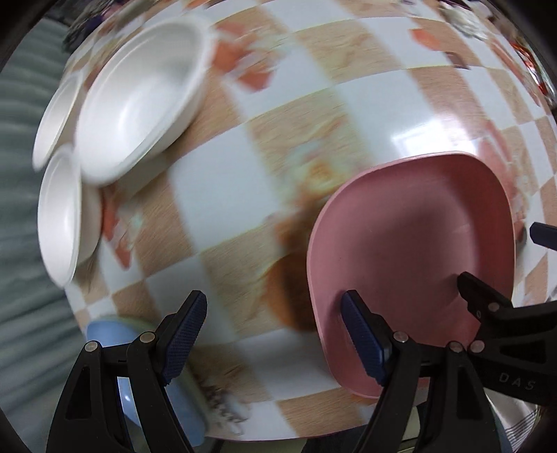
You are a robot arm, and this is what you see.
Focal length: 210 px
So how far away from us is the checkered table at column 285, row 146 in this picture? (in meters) 0.135 m
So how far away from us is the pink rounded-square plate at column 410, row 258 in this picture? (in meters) 0.115 m
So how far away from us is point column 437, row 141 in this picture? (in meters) 0.112 m
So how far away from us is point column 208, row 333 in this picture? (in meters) 0.160 m
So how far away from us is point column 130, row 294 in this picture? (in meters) 0.176 m
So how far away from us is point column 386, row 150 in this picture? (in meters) 0.122 m
